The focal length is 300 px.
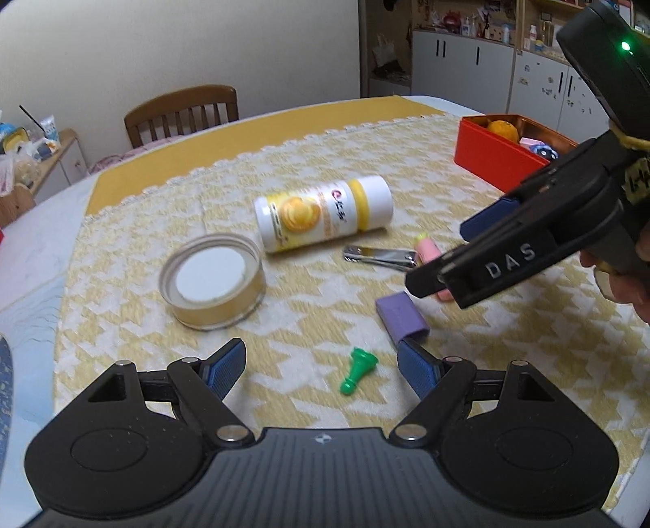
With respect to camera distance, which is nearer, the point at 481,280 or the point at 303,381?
the point at 481,280

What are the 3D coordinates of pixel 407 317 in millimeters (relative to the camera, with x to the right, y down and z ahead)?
(51, 28, 178)

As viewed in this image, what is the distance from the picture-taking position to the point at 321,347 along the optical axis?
7.21 inches

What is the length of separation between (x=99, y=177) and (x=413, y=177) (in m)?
0.517

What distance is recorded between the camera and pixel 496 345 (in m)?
0.173

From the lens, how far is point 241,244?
0.733 ft

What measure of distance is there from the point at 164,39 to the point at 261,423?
4.045 feet

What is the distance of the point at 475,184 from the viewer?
1.063ft

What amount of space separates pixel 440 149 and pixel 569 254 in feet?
1.199

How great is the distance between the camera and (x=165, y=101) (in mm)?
871

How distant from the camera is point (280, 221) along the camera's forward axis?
0.217 meters

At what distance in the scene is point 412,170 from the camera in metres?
0.346

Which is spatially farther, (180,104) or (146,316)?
(180,104)

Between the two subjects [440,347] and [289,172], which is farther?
[289,172]

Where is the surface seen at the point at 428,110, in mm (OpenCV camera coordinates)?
(224, -338, 553)

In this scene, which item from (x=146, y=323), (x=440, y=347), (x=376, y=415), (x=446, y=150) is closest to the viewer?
(x=376, y=415)

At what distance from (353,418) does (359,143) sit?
37.1cm

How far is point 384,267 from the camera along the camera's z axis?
0.755 ft

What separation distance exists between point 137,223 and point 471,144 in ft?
1.346

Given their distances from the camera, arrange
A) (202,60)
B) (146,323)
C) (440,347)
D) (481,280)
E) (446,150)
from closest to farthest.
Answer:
(481,280)
(440,347)
(146,323)
(446,150)
(202,60)

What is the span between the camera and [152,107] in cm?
86.7

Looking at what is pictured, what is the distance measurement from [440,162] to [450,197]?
0.304ft

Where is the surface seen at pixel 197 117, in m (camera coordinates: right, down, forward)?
(-0.464, -0.568, 0.961)
